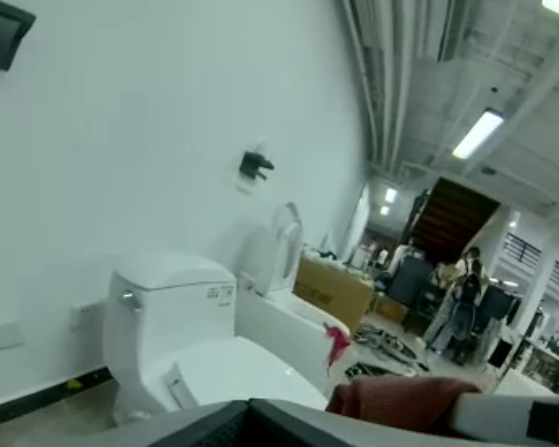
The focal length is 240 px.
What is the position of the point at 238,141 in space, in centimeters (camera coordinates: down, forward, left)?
(-38.4, 113.2, 18.0)

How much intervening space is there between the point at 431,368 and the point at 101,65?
11.206ft

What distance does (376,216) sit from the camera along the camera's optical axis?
562.9 cm

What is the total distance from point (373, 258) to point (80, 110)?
584.0cm

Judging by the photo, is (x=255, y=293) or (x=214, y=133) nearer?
(x=214, y=133)

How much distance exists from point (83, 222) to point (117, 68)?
436mm

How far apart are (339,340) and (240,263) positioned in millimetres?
740

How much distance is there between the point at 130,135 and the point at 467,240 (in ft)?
18.526

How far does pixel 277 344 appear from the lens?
3.892ft

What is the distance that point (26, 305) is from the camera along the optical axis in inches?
17.00

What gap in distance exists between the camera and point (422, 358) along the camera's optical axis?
7.970 feet

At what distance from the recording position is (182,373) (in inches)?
17.36

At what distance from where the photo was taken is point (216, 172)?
1.051 m

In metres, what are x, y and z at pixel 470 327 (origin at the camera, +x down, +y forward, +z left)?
(1.236, 2.663, -2.577)

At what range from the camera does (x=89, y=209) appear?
1.912 ft

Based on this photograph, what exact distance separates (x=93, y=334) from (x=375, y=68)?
3.021 meters

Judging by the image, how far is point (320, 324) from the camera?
1177mm

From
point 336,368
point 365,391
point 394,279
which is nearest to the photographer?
point 365,391

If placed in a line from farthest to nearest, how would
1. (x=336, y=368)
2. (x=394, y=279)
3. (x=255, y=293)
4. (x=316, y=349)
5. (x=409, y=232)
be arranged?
(x=409, y=232) → (x=394, y=279) → (x=336, y=368) → (x=255, y=293) → (x=316, y=349)

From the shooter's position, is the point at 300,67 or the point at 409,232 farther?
the point at 409,232

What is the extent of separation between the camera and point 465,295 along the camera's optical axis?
273.1cm

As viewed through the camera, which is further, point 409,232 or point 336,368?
point 409,232

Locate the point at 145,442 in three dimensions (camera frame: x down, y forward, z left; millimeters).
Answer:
(66, 49, 40)
